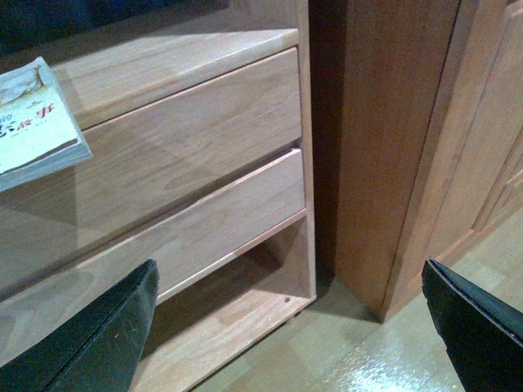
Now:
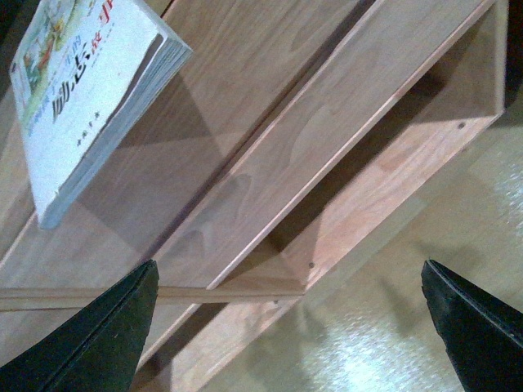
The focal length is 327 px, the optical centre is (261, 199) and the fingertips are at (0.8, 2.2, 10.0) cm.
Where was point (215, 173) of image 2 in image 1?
[62, 261]
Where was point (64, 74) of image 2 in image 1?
out of view
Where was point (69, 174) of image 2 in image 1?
out of view
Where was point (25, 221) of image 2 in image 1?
out of view
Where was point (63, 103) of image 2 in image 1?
out of view
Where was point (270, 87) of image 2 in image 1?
[140, 208]
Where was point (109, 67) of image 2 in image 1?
[26, 141]
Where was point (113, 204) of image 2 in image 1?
out of view
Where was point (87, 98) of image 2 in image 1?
out of view
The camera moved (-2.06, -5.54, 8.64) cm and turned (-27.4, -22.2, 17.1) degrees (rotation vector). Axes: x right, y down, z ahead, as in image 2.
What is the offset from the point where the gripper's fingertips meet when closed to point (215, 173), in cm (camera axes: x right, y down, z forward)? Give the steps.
In image 1: (62, 261)
Lens distortion: small
Corrected for the turn = (62, 261) rotated by (27.4, 22.2, -17.1) degrees = (210, 136)
Disparity in y = 136 - 173 = -37 px
Pixels from centre = 136 - 199 = -63 px
Depth = (focal length × move down - pixels from centre × move ahead) / disparity = (327 × (-5.54) - (-63) × 8.64) / (-37) = (-1811.58 - (-544.32)) / (-37) = -1267.26 / (-37) = 34.3 cm
Right of the camera = (x - centre x) × depth / focal length = (215 - 261) × 34.3 / 327 = -4.8 cm
Down from the camera = (y - centre y) × depth / focal length = (173 - 199) × 34.3 / 327 = -2.7 cm
From the fingertips = (right, down, depth) - fingertips = (-4.8, -2.7, 34.3) - (0.8, 2.2, 10.0) = (-5.6, -4.9, 24.3) cm
Is that point where the fingertips would close? no
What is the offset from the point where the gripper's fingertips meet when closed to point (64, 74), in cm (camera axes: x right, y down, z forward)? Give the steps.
In image 1: out of view, so can't triangulate
Depth ≈ 22.6 cm
Right of the camera ≈ -13.8 cm
Down from the camera ≈ -8.8 cm
From the fingertips = (right, down, depth) - fingertips = (-13.8, -8.8, 22.6) - (0.8, 2.2, 10.0) = (-14.6, -11.0, 12.6) cm
Is that point where the fingertips would close? no
